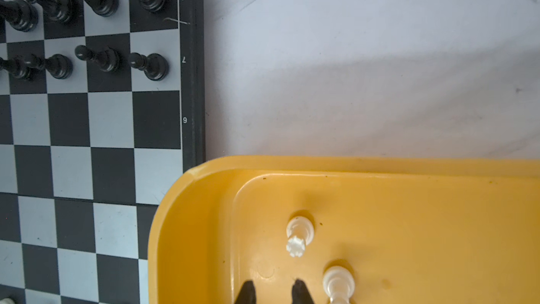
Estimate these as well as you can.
With the camera turning rightward, would whatever is at the centre of the current view leave the shot later or earlier than the black pawn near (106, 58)?
A. earlier B. later

B

Suppose the image is cut down the middle and the two halves trade places. Would the black pawn then sit in the right-hand half?
A. yes B. no

A

Which side edge of the image is the board near (50, 163) not close to, right or left?
A. left B. right

B

